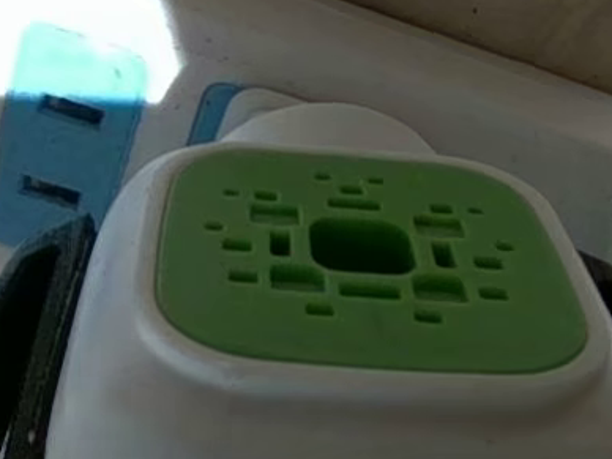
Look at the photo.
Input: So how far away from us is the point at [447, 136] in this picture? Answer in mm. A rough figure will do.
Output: About 149 millimetres
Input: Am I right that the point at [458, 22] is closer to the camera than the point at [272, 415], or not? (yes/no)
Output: No
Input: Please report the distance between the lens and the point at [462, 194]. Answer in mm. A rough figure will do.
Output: About 99 millimetres
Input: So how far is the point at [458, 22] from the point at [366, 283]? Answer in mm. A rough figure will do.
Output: About 87 millimetres
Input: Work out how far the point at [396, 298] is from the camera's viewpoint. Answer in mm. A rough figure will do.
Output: About 84 millimetres
